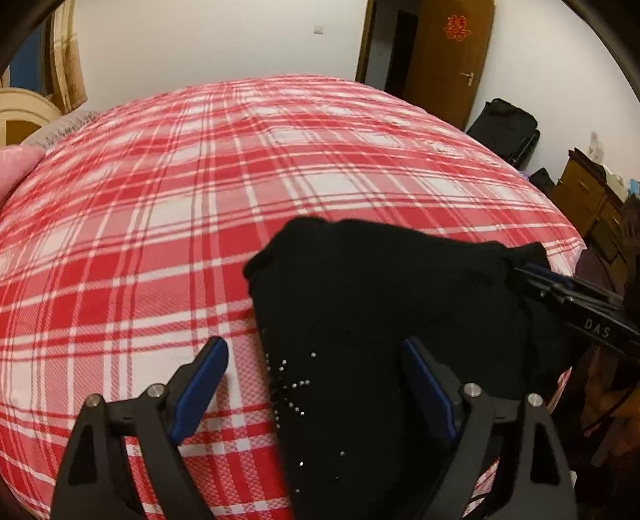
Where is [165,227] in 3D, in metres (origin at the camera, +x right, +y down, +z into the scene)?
(-0.141, -0.031, 0.194)

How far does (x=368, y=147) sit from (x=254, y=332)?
0.328 m

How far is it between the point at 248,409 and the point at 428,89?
3.057m

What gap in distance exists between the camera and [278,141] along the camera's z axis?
0.339m

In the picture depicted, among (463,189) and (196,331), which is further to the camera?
(463,189)

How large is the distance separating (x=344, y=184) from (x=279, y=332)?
0.627 feet

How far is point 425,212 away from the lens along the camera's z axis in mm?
243

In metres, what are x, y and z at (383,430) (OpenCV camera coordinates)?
(0.028, 0.073, 0.086)

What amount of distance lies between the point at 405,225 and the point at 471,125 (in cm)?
252.9

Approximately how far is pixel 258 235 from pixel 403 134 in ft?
1.397

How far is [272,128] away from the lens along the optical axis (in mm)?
377

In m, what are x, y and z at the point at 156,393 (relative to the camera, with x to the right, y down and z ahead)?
(-0.056, 0.045, 0.061)

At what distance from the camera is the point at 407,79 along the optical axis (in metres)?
2.277

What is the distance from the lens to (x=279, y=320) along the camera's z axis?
11.3 cm

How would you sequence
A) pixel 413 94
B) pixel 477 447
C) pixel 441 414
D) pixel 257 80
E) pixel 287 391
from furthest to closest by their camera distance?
pixel 413 94, pixel 257 80, pixel 287 391, pixel 441 414, pixel 477 447

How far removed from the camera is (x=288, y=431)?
86 millimetres

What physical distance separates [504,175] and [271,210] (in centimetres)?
53.1

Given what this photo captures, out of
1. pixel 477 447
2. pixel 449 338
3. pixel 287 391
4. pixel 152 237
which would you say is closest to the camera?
pixel 477 447

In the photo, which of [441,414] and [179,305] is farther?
[179,305]

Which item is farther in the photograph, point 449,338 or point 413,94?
point 413,94

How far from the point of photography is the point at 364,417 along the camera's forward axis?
0.089 meters

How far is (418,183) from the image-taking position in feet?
0.945

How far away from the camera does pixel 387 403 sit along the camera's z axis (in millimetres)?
93
